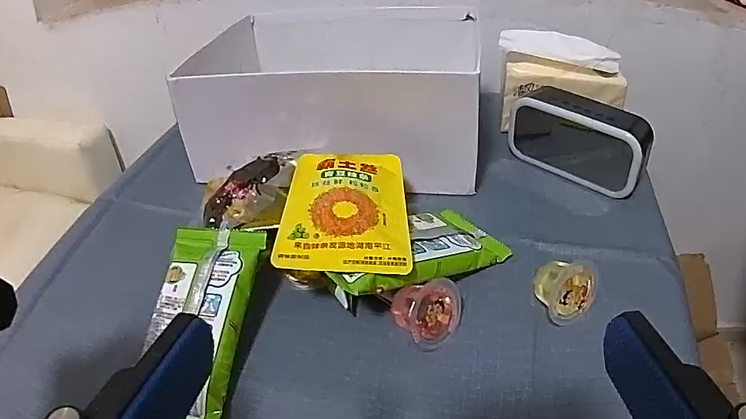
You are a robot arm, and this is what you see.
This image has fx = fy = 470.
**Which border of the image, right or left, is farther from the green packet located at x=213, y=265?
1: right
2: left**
1

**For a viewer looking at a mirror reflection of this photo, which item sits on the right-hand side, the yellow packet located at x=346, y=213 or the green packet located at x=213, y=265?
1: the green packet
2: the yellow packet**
1

